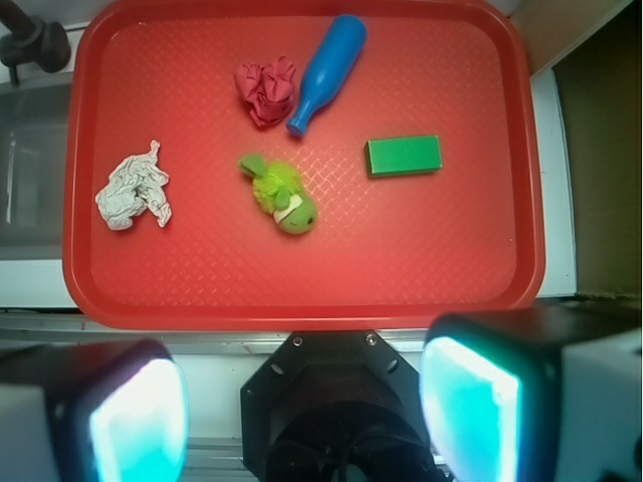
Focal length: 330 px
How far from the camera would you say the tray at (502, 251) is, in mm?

Around 290 mm.

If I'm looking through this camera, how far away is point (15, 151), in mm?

Around 290 mm.

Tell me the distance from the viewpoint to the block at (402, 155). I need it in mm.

Around 279 mm.

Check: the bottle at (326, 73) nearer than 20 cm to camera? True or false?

False.

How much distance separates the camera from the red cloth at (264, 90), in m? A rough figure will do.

Around 0.26 m.

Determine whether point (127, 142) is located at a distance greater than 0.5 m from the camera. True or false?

False.

